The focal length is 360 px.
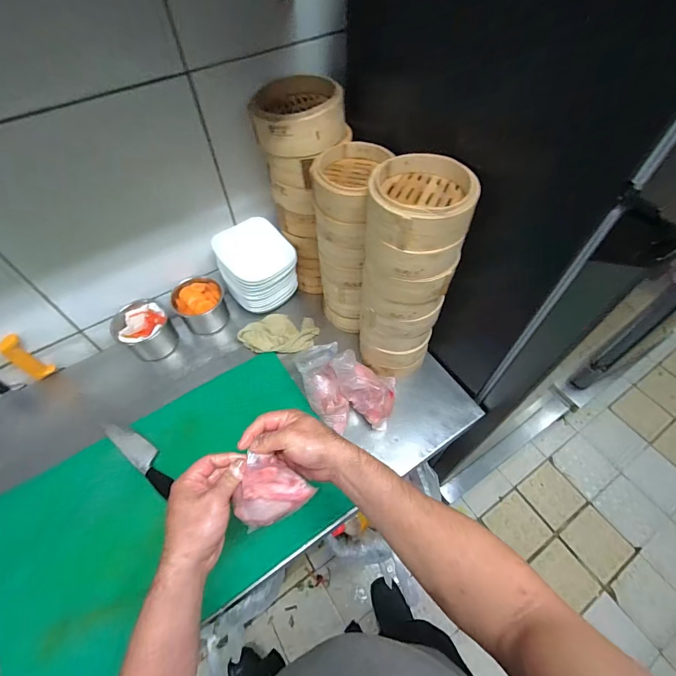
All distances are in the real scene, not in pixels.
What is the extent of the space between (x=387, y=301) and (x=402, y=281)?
76 millimetres

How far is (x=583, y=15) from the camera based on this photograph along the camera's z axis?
48.8cm

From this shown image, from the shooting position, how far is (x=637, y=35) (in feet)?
1.436

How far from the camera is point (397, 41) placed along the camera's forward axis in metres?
0.659

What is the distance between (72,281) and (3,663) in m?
0.679

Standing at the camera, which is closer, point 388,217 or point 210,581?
point 388,217

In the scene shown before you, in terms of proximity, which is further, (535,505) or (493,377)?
(535,505)

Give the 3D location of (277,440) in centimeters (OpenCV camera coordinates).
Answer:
(-8.0, 13.7, 48.5)

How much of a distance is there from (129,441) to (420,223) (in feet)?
2.310

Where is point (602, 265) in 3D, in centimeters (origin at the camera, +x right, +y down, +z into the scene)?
(32.5, -9.0, 44.7)

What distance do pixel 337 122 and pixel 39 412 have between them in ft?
3.049

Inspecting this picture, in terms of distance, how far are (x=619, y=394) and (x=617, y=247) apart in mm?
1933

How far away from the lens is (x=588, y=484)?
170.4 cm

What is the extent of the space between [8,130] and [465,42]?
0.781 meters

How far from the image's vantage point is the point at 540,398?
62.84 inches

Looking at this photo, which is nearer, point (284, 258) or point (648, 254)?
point (648, 254)

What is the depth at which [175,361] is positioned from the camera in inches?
36.62

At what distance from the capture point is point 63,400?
34.43 inches

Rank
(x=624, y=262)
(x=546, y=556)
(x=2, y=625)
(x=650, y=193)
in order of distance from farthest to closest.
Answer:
(x=546, y=556), (x=2, y=625), (x=624, y=262), (x=650, y=193)

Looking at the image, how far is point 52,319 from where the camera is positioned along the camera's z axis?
0.813 meters

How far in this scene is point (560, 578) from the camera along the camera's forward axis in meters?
1.509

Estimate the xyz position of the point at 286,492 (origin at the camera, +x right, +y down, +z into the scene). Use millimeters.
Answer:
(-64, 192, 454)

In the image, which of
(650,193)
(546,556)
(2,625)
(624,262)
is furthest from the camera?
(546,556)
